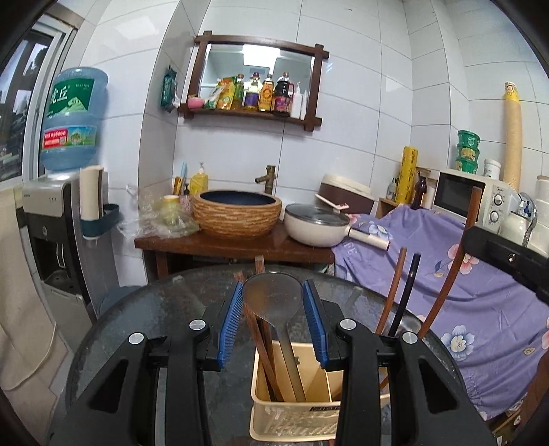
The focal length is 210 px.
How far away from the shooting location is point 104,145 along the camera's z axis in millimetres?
594

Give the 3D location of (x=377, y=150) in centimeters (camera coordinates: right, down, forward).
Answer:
(65.7, -50.8, 115.4)

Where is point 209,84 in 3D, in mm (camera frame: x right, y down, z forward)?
(-358, -813, 929)

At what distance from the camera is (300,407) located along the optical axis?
0.121 metres

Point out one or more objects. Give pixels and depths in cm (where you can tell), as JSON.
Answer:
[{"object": "inner divider", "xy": [325, 387], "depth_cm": 16.2}, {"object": "grey metal ladle", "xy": [273, 298], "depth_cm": 11.8}, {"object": "round dark glass bench", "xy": [144, 329]}]

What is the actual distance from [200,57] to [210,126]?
0.449 metres

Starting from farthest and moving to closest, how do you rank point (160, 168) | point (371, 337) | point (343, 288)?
point (160, 168)
point (343, 288)
point (371, 337)

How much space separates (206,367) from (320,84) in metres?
1.320

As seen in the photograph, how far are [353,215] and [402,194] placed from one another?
428mm

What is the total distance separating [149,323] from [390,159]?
4.840ft

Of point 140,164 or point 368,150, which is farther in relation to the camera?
point 368,150

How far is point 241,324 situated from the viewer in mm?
405

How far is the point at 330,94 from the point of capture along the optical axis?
39.77 inches

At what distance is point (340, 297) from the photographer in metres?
0.536

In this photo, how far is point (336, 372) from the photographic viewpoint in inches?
7.63

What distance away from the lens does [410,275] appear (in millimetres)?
175

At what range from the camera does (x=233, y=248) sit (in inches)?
29.51

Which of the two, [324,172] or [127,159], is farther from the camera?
[324,172]
